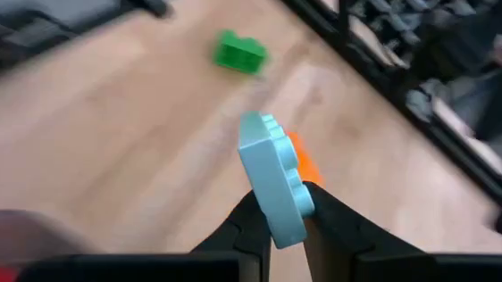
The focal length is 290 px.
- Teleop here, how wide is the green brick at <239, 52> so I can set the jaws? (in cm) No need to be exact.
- 4 cm
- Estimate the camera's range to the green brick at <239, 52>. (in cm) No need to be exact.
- 35 cm
